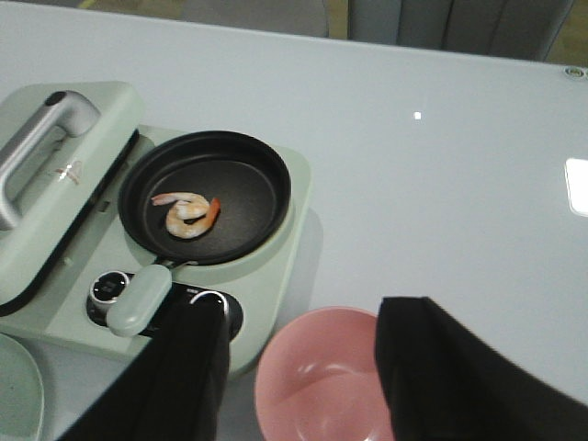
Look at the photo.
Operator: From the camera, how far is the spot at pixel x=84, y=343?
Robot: 36.0 cm
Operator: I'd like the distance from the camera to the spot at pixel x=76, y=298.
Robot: 38.5 cm
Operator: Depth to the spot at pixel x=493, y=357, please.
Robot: 8.2 cm
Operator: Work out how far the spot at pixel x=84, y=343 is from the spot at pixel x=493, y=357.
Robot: 35.2 cm
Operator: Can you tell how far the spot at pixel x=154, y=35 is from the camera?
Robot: 76.8 cm
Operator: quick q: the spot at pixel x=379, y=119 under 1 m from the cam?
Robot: yep
